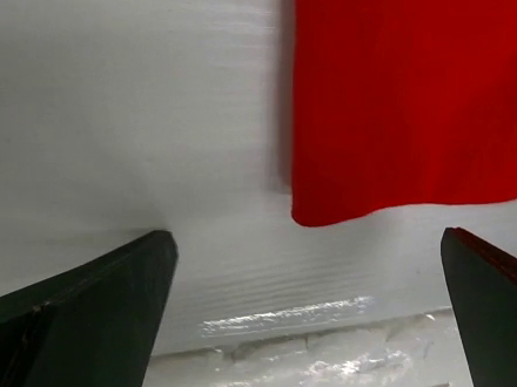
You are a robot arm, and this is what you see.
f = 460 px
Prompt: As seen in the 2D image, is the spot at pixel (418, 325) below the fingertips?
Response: Yes

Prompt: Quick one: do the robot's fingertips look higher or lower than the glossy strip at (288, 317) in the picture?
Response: Higher

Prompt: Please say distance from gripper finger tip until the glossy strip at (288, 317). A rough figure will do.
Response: Around 0.05 m

